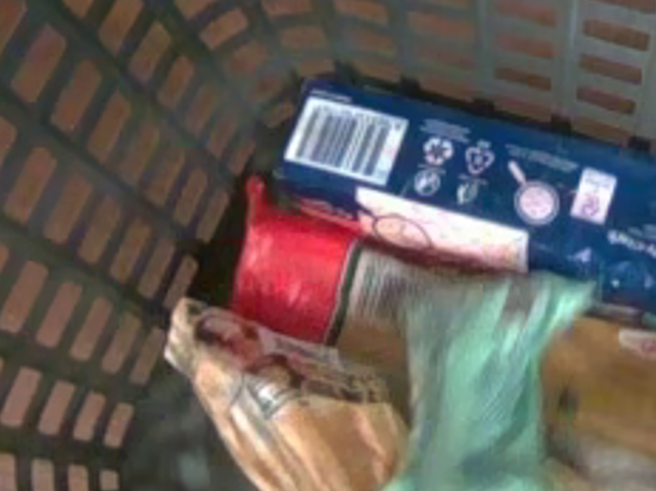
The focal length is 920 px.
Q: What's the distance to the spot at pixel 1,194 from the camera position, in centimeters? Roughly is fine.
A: 33 centimeters
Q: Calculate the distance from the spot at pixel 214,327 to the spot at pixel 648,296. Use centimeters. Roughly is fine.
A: 18 centimeters
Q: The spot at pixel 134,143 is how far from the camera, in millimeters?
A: 386 millimeters
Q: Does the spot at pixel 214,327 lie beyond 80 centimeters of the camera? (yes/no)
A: No
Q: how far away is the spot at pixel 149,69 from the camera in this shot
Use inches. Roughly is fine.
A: 15 inches
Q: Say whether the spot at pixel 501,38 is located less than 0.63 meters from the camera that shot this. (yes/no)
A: Yes
